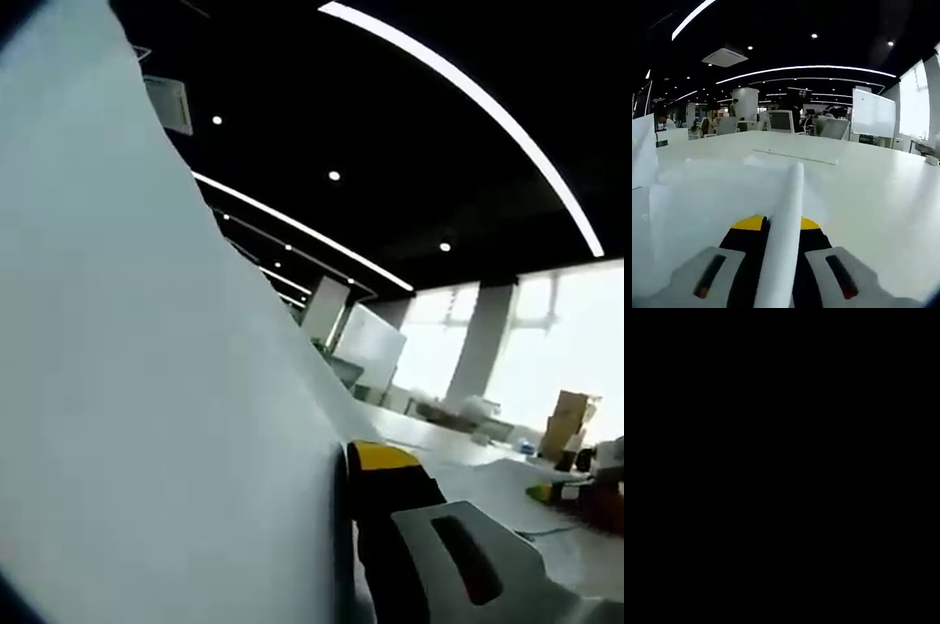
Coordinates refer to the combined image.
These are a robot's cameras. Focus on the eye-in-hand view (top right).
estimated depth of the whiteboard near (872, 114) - 1.56 m.
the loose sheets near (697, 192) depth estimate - 0.17 m.
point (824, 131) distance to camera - 1.35 m.
